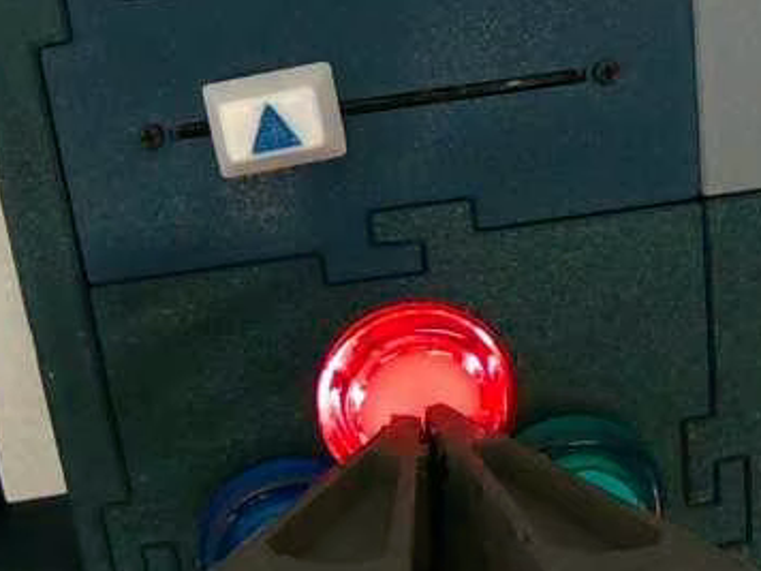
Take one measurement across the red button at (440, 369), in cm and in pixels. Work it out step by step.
Real size: about 3.3 cm
Edge pixels: (315, 391), (511, 358)
Size in pixels = sqrt((511 - 315)^2 + (391 - 358)^2) = 199 px
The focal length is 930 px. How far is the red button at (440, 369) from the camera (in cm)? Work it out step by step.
Distance = focal length * real size / size in pixels = 930 * 3.3 / 199 = 15.4 cm
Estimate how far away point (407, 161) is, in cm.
14.6
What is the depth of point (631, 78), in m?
0.145
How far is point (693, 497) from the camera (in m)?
0.163
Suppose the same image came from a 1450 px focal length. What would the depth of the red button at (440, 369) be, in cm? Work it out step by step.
Distance = focal length * real size / size in pixels = 1450 * 3.3 / 199 = 24.0 cm
